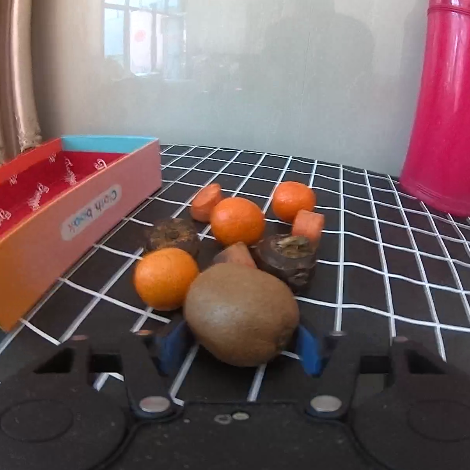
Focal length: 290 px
If this photo is mirrored horizontally, which side of the orange located at [164, 275] will the brown kiwi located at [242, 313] be on, right or left?
Answer:
left
To keep a napkin apart from the orange located at [164, 275], which side of the photo, left or right, should it be placed on?
Answer:
right
